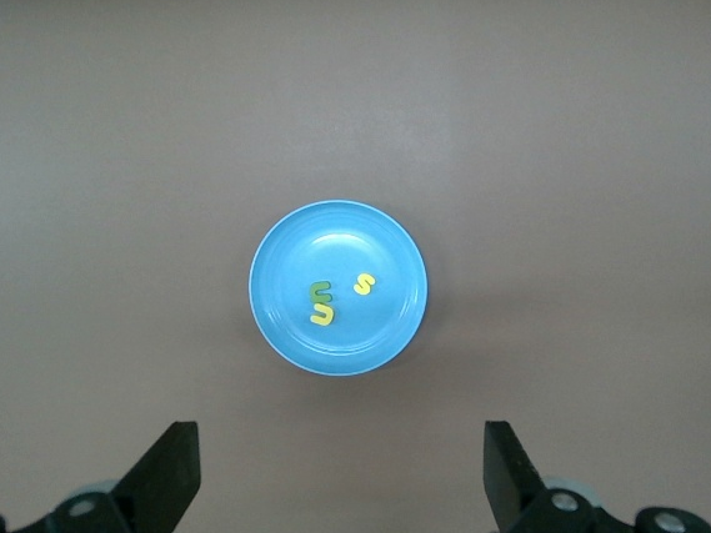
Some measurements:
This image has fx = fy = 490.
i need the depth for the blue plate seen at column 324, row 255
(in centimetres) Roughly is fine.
55
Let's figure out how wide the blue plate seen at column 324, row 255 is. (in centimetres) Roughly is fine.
20
